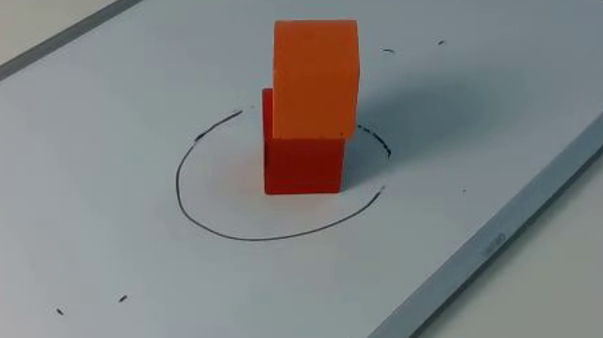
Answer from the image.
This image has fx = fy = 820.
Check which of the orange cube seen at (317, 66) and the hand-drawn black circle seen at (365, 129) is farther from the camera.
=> the hand-drawn black circle
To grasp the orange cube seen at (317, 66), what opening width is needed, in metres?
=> roughly 0.047 metres
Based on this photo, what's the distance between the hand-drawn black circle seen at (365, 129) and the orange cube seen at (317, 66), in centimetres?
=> roughly 12.2 centimetres
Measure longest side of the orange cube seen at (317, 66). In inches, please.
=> roughly 2.7 inches
